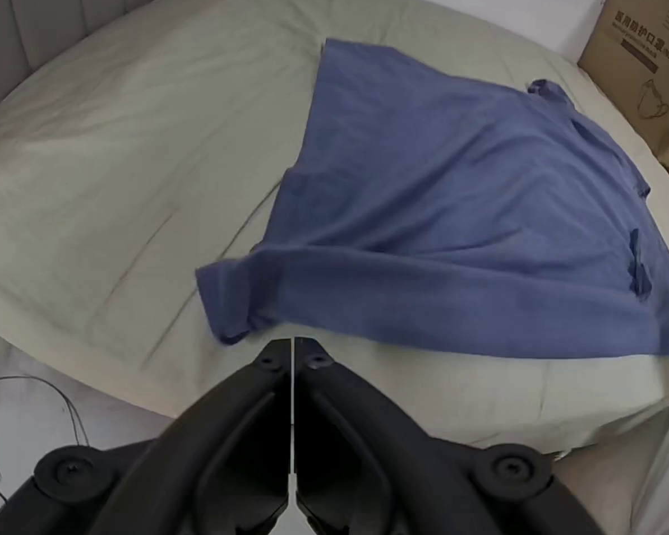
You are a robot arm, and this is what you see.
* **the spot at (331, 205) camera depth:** 247 mm
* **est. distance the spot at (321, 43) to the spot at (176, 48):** 233 mm
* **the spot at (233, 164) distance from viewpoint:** 257 mm
